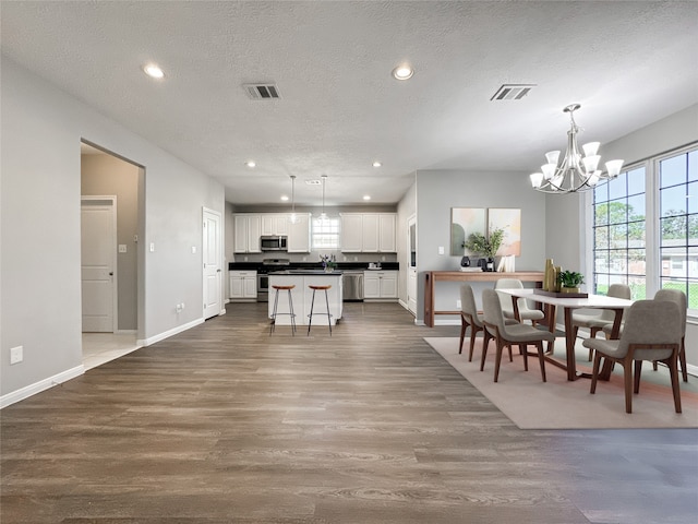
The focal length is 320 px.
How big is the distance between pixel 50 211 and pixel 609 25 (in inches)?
181

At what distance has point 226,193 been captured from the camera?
7859 millimetres

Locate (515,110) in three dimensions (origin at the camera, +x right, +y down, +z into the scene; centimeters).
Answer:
(176, -160, 343)

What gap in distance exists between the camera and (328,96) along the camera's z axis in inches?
123

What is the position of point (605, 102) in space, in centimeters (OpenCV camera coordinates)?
(256, -159, 322)

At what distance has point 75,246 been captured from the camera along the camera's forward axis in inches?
125

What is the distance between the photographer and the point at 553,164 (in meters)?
3.42

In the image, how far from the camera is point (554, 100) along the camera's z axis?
10.5 ft

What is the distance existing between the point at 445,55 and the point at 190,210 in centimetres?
461

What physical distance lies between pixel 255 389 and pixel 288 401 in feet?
1.35

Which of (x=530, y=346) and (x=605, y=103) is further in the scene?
(x=530, y=346)

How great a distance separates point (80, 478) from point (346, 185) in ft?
19.9

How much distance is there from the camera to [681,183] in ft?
11.6

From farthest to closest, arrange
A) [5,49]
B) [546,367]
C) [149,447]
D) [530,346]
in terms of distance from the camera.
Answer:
[530,346] > [546,367] > [5,49] > [149,447]

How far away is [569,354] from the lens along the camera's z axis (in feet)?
9.95

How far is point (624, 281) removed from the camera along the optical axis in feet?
14.0

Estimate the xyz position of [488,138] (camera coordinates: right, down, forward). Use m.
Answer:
(1.82, -1.62, 4.23)

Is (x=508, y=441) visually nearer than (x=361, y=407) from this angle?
Yes

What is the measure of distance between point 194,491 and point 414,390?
181 cm

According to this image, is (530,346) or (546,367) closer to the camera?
(546,367)

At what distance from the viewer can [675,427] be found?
2164 mm

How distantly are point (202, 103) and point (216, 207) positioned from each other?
361cm

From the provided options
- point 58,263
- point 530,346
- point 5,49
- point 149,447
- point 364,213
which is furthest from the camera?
point 364,213
